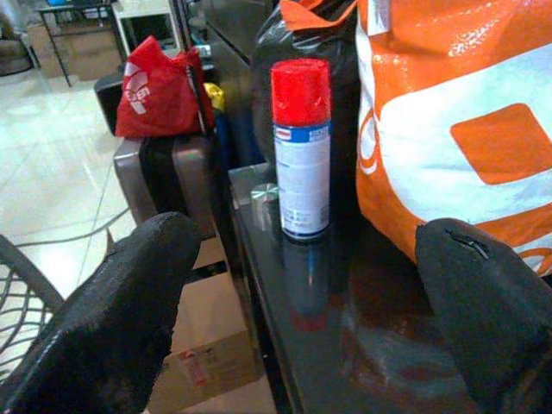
Operator: How much jaw opening does the red-capped spray can require?
Robot: Approximately 5.8 cm.
Operator: The red-capped spray can: how long?
Robot: About 20.2 cm, I think.
Operator: please estimate depth for the red-capped spray can
Robot: I'd estimate 35.3 cm.
